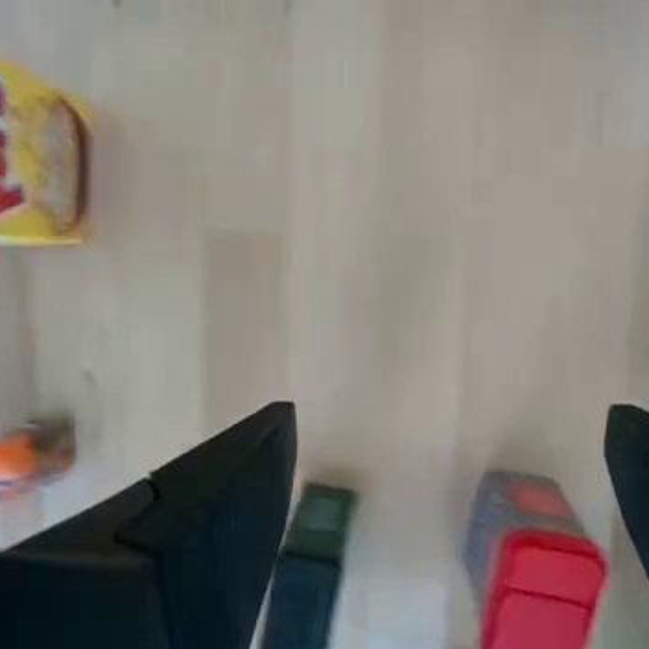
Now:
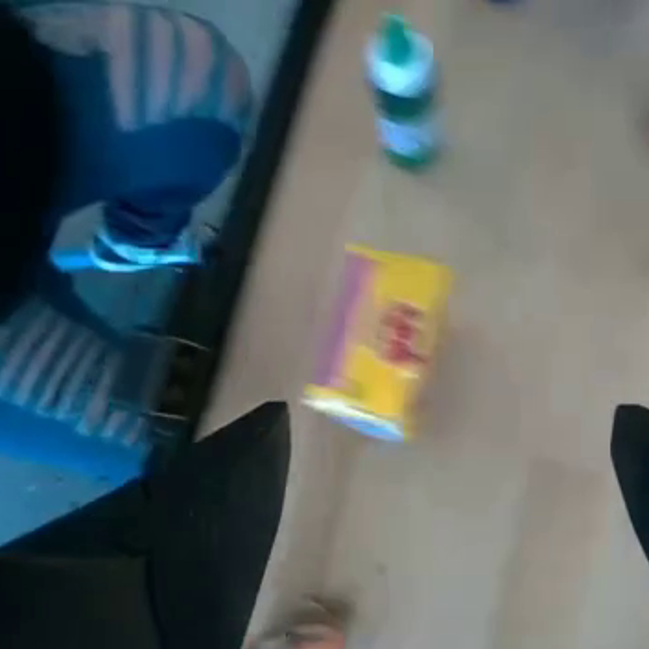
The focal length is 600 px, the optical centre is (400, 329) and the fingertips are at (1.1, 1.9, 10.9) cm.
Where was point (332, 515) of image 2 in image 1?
[26, 334]
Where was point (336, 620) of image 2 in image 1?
[65, 434]
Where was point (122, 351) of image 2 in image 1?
out of view
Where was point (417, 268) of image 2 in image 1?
out of view
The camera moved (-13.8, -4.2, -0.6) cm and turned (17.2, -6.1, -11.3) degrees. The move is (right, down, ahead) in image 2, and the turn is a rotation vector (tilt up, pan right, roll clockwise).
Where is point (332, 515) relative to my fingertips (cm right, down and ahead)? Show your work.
Same point in image 1: (26, 334)
Lens distortion: small
Corrected for the turn = (26, 334) rotated by (-17.2, 6.1, 11.3) degrees = (89, 446)
Disparity in x = 89 - 332 = -243 px
Pixels from centre = 89 - 400 = -311 px
Depth = (focal length * move right - pixels from centre * move ahead) / disparity = (600 * (-13.8) - (-311) * (-0.6)) / (-243) = (-8280 - 186.6) / (-243) = -8466.6 / (-243) = 34.8 cm
Right of the camera = (x - centre x) * depth / focal length = (332 - 400) * 34.8 / 600 = -3.9 cm
Down from the camera = (y - centre y) * depth / focal length = (515 - 329) * 34.8 / 600 = 10.8 cm
Offset = (right, down, depth) - fingertips = (-3.9, 10.8, 34.8) - (1.1, 1.9, 10.9) = (-5.0, 8.9, 23.9) cm
Between the fingers? no
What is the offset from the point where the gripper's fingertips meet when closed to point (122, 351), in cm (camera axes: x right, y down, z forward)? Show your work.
Same point in image 1: out of view, so can't triangulate
Estimated depth ≈ 31.5 cm
Right of the camera = (x - centre x) * depth / focal length = (122 - 400) * 31.5 / 600 = -14.6 cm
Down from the camera = (y - centre y) * depth / focal length = (351 - 329) * 31.5 / 600 = 1.2 cm
Offset = (right, down, depth) - fingertips = (-14.6, 1.2, 31.5) - (1.1, 1.9, 10.9) = (-15.7, -0.7, 20.6) cm
Between the fingers? no
